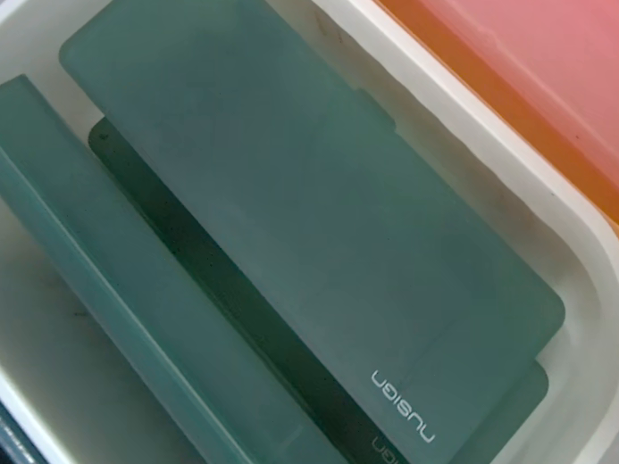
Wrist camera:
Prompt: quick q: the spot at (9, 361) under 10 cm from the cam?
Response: no

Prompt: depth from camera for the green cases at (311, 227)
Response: 21.2 cm

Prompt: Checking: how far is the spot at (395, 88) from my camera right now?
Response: 22.0 cm

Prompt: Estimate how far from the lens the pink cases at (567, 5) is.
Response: 21.1 cm

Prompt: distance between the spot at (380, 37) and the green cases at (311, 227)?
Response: 6.6 cm

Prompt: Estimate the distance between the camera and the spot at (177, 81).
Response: 23.5 cm

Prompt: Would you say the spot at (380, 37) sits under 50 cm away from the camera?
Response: yes

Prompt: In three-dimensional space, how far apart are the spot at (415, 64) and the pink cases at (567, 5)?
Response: 7.1 cm

